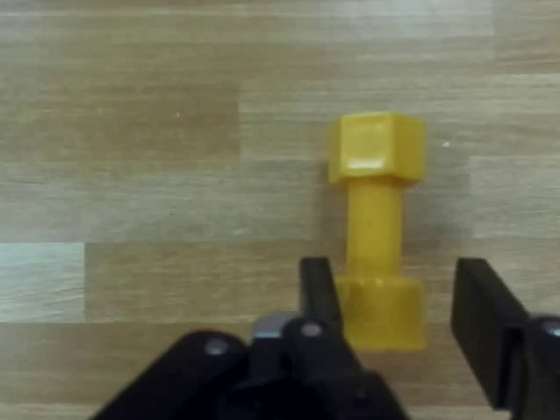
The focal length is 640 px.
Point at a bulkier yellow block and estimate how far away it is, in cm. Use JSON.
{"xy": [376, 161], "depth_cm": 18.3}
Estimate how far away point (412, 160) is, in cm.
18.7
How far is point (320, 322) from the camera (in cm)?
12.9
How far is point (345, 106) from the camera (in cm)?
22.3
